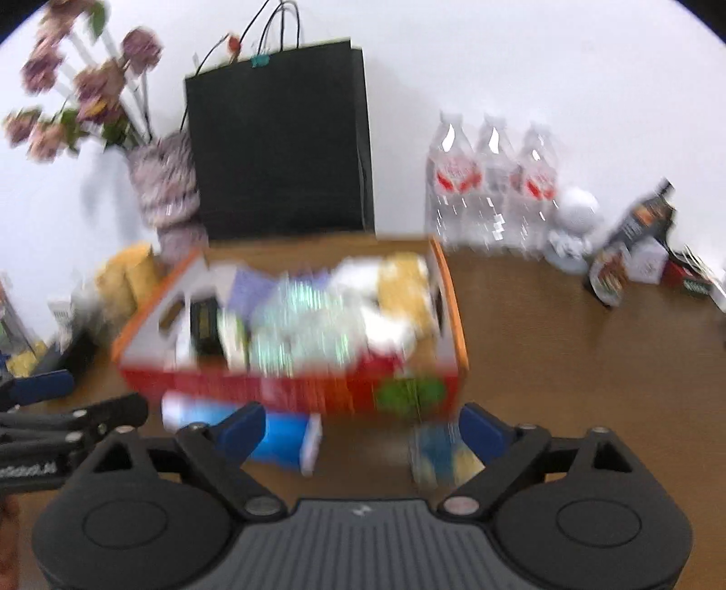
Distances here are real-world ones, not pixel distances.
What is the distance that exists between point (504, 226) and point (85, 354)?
0.667 m

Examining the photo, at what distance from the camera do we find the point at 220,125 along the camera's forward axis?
37.7 cm

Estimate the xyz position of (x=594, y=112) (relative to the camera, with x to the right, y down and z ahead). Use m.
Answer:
(0.363, -0.335, 0.353)

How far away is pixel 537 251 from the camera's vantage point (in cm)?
51.7

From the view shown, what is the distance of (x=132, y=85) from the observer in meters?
0.305

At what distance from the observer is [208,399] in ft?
0.923

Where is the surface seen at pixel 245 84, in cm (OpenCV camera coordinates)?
(-15.3, -31.8, 33.9)

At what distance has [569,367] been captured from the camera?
31.9 centimetres

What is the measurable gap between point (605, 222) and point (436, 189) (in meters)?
0.322

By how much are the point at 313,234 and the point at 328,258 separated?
5.9 centimetres

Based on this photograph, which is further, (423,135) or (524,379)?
(423,135)

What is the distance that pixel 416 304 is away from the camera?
342 millimetres

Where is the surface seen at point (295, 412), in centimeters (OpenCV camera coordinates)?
(-5.9, 7.5, 28.8)

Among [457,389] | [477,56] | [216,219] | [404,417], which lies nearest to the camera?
[457,389]

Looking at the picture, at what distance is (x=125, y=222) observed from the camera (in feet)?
2.061

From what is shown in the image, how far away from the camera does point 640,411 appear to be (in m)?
0.259

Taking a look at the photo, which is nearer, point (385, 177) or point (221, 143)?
point (221, 143)

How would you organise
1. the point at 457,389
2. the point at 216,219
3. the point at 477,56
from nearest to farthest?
the point at 457,389, the point at 477,56, the point at 216,219

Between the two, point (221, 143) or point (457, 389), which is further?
point (221, 143)

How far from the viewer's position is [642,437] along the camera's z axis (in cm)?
23.6

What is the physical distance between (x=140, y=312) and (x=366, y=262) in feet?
0.904

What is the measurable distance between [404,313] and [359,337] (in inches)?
2.71

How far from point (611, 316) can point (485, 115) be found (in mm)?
340
